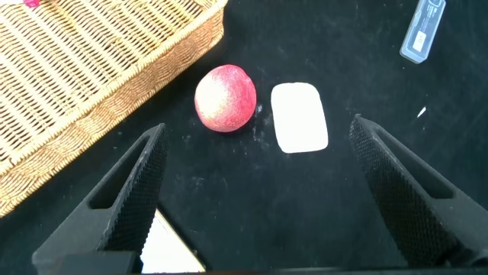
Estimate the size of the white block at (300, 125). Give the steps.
Actual size ~ 8.8 cm
Endpoints: (294, 83), (304, 151)
Size in pixels = sqrt((304 - 294)**2 + (151 - 83)**2) = 69 px
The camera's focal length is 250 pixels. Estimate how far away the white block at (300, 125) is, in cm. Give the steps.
Depth = focal length * actual size / size in pixels = 250 * 8.8 / 69 = 31.9 cm
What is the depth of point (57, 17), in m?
0.30
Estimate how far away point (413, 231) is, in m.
0.08
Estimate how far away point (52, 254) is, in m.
0.06
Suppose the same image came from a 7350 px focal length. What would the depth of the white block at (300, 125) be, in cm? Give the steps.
Depth = focal length * actual size / size in pixels = 7350 * 8.8 / 69 = 937.4 cm
